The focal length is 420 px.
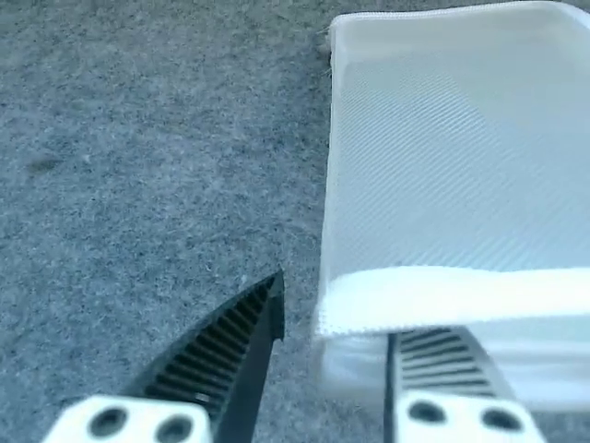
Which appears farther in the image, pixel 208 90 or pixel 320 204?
pixel 208 90

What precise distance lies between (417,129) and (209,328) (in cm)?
11.0

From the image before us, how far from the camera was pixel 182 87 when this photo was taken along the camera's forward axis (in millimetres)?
266

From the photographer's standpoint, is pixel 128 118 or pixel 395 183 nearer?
pixel 395 183

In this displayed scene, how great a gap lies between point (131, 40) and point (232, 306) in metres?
0.237

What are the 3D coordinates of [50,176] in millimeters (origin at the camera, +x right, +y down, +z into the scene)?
(-145, -26, 250)

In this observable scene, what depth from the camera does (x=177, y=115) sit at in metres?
0.259

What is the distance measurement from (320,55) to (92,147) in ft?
0.500

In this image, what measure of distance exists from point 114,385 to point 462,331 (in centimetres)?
17.4

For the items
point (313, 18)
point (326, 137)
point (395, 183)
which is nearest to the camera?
point (395, 183)

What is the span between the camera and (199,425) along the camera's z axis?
75mm

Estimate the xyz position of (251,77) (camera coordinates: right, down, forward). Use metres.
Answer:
(-0.027, -0.091, 0.265)

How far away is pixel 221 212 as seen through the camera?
0.232 m

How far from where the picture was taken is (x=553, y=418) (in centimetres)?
18.1

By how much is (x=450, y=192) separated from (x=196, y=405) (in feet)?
0.337

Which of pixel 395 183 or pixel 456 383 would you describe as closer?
pixel 456 383

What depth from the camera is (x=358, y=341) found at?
0.098m

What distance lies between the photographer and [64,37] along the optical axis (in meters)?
0.291

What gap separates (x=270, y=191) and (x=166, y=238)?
0.063m

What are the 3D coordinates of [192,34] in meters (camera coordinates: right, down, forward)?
(-0.068, -0.125, 0.282)

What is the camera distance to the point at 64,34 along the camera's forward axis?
29.2 centimetres

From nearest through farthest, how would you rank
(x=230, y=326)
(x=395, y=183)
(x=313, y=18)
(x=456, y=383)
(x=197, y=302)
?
(x=456, y=383) < (x=230, y=326) < (x=395, y=183) < (x=197, y=302) < (x=313, y=18)

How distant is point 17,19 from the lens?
302 mm
